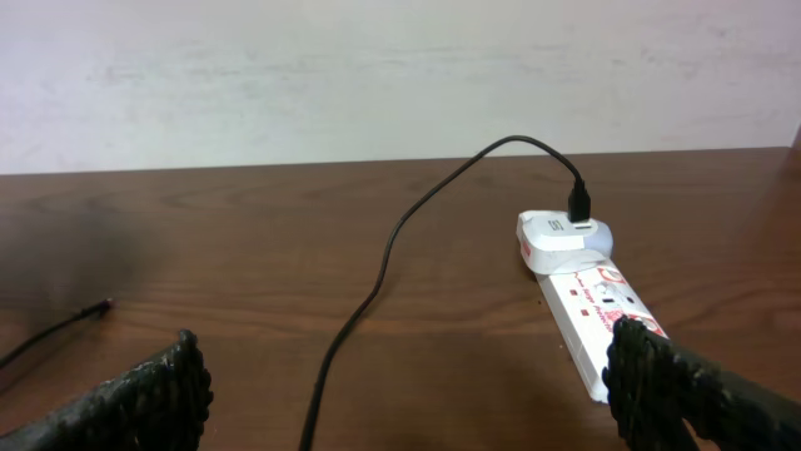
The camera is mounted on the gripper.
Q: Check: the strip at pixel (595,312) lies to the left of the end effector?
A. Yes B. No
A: B
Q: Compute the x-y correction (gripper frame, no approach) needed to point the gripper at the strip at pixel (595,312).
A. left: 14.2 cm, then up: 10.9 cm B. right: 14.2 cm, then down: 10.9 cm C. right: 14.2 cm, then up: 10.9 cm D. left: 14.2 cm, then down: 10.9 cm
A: B
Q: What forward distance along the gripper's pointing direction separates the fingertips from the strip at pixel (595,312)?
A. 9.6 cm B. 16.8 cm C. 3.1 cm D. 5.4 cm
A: B
